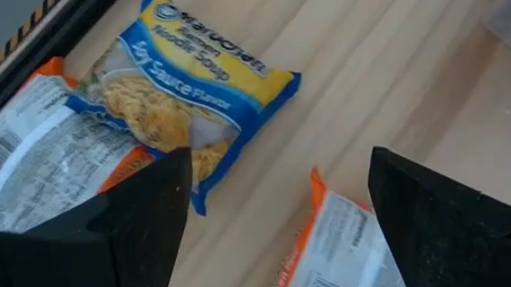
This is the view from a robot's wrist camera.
To get the orange-and-white packet at <25, 150> farther from the gripper, should someone slide it left or right in the camera image?
left

If this picture were rotated 90 degrees clockwise, which of the orange-and-white packet at <25, 150> or the blue-and-yellow soy sauce ramen packet at <188, 94> would be further left?
the orange-and-white packet

In which direction, leftward or rightward from the camera, would a sideways sweep of the blue-and-yellow soy sauce ramen packet at <188, 94> bring it into contact with the orange-and-white packet at <25, 150>?
leftward

Moving your eyes upward from the bottom of the picture, which do you hit first: the blue-and-yellow soy sauce ramen packet at <188, 94> or the orange-and-white packet at <25, 150>?
the orange-and-white packet

